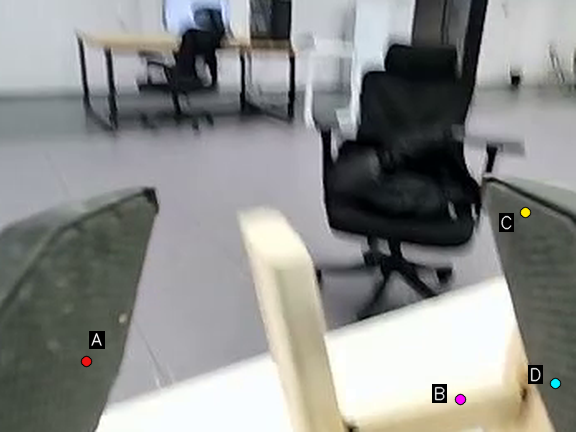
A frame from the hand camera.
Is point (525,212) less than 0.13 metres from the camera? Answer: Yes.
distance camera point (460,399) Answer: 0.231 metres.
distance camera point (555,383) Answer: 0.074 metres.
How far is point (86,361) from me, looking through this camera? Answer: 0.074 metres.
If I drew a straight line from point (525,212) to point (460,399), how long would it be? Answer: 0.175 metres.
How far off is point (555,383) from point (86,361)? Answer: 0.067 metres.
